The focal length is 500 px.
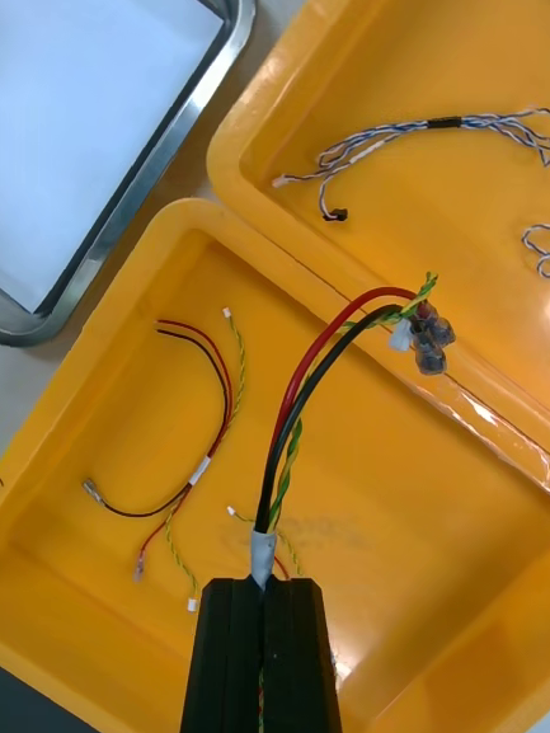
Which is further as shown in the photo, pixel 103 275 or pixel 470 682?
pixel 470 682

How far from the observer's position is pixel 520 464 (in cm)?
26.3

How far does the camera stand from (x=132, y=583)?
1.196ft

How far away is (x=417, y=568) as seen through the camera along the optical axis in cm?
35.1

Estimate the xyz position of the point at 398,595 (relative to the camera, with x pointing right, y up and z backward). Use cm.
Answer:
(8.6, -16.0, -35.7)

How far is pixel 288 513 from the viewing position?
345 millimetres

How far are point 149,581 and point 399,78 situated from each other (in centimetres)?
36.7

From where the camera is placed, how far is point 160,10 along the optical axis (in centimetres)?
27.5

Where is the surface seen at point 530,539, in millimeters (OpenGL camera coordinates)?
(172, -116, -343)

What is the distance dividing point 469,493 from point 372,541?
0.072 meters

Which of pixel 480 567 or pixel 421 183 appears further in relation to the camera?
pixel 480 567

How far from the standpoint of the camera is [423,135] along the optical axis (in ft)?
0.937

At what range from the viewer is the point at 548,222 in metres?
0.294

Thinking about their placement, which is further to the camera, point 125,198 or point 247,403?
point 247,403

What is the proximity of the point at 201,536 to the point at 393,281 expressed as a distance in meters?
0.216

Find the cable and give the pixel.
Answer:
(276,455)

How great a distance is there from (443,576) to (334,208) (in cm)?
25.8

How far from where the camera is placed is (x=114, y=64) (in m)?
0.282
